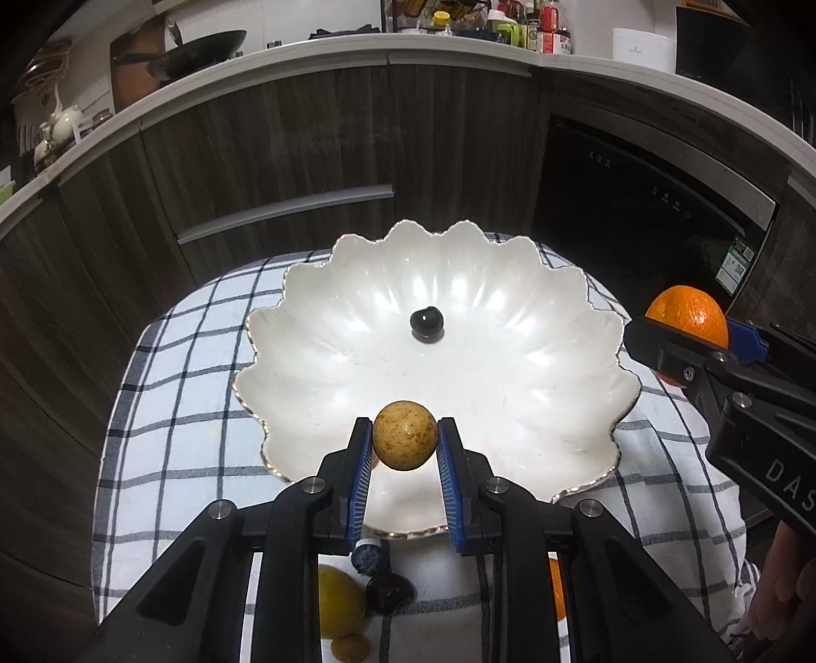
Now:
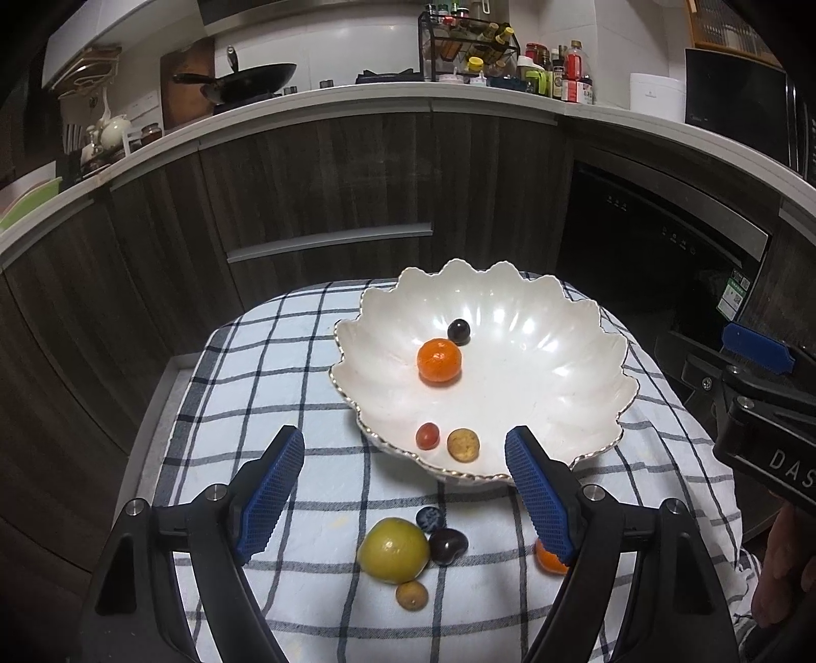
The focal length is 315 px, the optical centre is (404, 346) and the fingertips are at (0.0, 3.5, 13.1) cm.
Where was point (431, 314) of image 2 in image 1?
[375, 290]
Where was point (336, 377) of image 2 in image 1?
[240, 386]
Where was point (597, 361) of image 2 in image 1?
[585, 344]
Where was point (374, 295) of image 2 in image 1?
[301, 272]
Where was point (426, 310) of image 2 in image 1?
[368, 285]
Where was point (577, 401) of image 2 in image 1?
[557, 397]
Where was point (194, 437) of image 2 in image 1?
[124, 455]
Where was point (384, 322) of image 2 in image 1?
[315, 304]
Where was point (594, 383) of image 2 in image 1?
[580, 373]
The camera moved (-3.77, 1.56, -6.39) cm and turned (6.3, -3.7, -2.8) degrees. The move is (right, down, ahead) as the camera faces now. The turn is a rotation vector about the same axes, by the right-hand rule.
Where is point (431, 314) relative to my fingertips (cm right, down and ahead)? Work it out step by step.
Match in image 1: (375, 290)
Lens distortion: small
Without the rotation = (375, 290) rotated by (-6.3, 3.7, 2.8) degrees = (398, 324)
Shift in x = 398 - 431 = -33 px
Pixels from centre = 398 - 404 = -6 px
Depth = (focal length × move right - pixels from centre × move ahead) / shift = (315 × (-3.77) - (-6) × (-6.39)) / (-33) = (-1187.55 - 38.34) / (-33) = -1225.89 / (-33) = 37.1 cm
Right of the camera = (x - centre x) × depth / focal length = (431 - 404) × 37.1 / 315 = 3.2 cm
Down from the camera = (y - centre y) × depth / focal length = (314 - 346) × 37.1 / 315 = -3.8 cm
Offset = (right, down, depth) - fingertips = (3.2, -3.8, 37.1) - (0.0, 3.5, 13.1) = (3.2, -7.3, 24.0) cm
If I closed now, would that point be between the fingertips? no
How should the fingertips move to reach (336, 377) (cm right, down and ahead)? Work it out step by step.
Match in image 1: (240, 386)
Lens distortion: too large to triangulate
Depth ≈ 24.2 cm
Right of the camera = (x - centre x) × depth / focal length = (336 - 404) × 24.2 / 315 = -5.2 cm
Down from the camera = (y - centre y) × depth / focal length = (377 - 346) × 24.2 / 315 = 2.4 cm
Offset = (right, down, depth) - fingertips = (-5.2, 2.4, 24.2) - (0.0, 3.5, 13.1) = (-5.2, -1.1, 11.1) cm
If I closed now, would that point be between the fingertips? no
